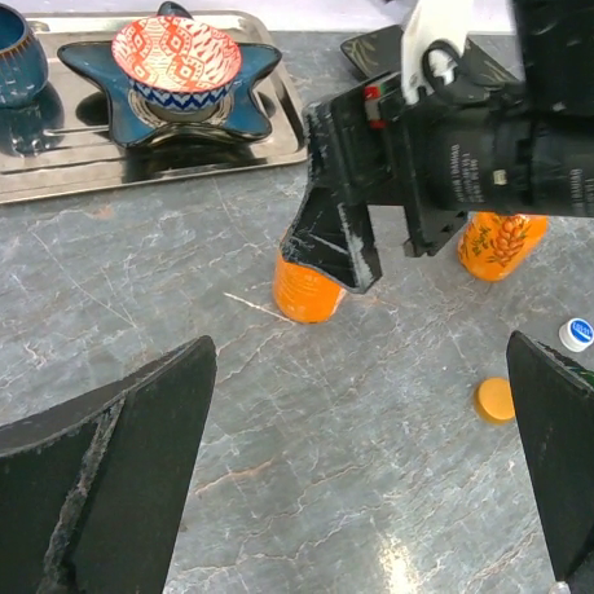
**Question:** What is the forward (approach-axis) distance from the jaw tips to the orange plastic juice bottle at column 306, row 295 (metres)? A rough figure will do.
**Answer:** ~0.17 m.

**Question:** to reach the small orange bottle at column 496, row 241 do the jaws go right? Reply YES or NO.
**Answer:** YES.

**Question:** Does the orange plastic juice bottle at column 306, row 295 sit on the left-hand side of the gripper in this picture? Reply YES or NO.
**Answer:** YES.

